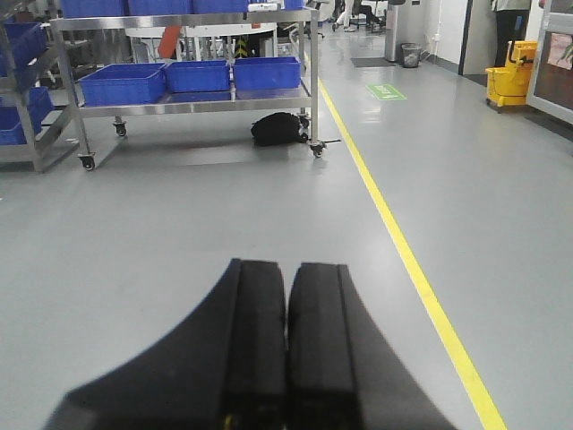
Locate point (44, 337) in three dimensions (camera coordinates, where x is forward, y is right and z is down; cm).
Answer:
(138.0, -72.5, 44.3)

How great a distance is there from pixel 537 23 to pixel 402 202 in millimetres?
2505

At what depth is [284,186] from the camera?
2344 millimetres

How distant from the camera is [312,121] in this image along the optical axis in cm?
263.4

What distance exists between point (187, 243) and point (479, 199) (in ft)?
4.591

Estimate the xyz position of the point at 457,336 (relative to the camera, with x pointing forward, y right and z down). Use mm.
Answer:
(1337, 540, 425)

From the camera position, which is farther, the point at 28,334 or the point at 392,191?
the point at 392,191

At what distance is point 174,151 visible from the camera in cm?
291.3

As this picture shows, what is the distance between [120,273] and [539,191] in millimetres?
2003

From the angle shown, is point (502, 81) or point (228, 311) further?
point (502, 81)

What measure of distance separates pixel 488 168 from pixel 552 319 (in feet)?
4.169

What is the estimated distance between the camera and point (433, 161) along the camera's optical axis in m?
2.620

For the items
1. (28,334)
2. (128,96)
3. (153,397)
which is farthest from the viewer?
(128,96)

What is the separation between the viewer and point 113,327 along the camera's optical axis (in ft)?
4.631

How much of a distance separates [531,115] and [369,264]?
100.44 inches

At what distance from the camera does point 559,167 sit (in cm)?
249.2

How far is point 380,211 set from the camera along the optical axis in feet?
6.759

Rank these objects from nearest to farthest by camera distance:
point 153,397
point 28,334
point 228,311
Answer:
1. point 153,397
2. point 228,311
3. point 28,334

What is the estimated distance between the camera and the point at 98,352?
4.316 feet

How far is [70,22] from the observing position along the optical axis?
91.14 inches

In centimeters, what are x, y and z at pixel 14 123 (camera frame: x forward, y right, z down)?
(273.2, -161.6, -44.0)

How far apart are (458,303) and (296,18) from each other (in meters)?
1.669

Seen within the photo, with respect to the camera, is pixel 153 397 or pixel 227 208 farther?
pixel 227 208
